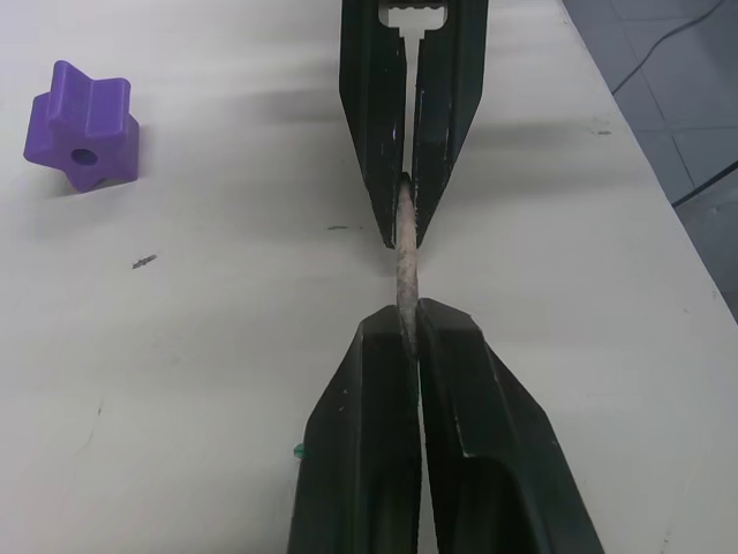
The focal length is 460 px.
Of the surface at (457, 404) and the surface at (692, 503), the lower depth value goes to the surface at (457, 404).
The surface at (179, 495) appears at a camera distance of ten centimetres.
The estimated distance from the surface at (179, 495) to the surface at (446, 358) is seven centimetres.
